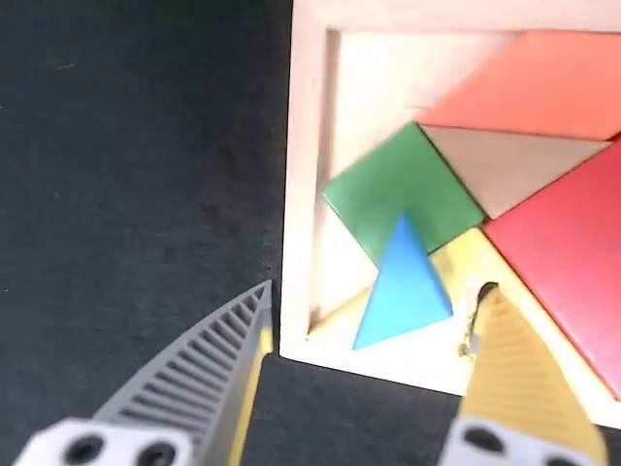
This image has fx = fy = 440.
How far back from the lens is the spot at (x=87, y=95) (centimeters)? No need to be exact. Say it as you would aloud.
Fifteen centimetres

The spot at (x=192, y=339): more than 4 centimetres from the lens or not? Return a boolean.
True

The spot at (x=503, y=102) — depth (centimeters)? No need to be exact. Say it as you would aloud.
Twelve centimetres

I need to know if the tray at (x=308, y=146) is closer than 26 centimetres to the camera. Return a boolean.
True

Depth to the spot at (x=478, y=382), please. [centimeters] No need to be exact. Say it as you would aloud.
Nine centimetres

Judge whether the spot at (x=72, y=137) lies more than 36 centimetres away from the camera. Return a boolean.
False

